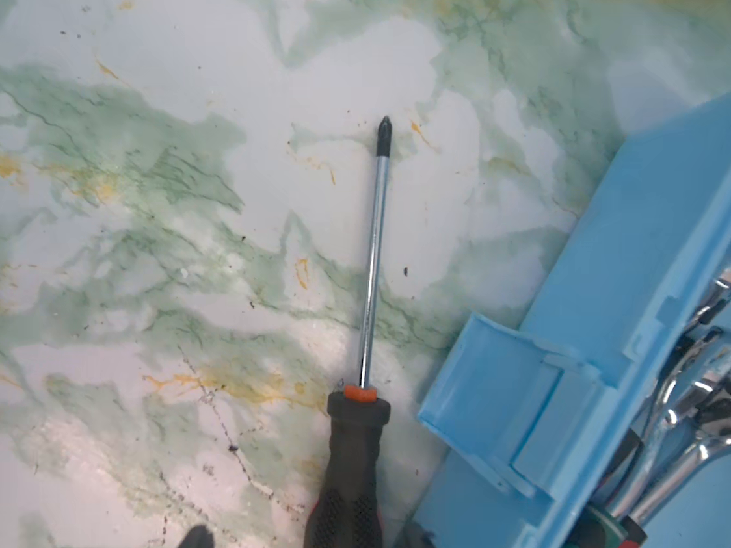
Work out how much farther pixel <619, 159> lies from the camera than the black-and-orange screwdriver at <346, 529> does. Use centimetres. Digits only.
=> 4.5
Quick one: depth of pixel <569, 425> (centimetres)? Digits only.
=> 12.7
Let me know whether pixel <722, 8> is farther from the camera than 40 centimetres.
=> No.
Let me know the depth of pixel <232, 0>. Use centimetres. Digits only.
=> 17.0
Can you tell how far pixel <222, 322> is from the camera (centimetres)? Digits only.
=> 17.0
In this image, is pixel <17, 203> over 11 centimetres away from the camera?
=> Yes.
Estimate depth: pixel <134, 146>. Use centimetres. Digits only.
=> 16.2
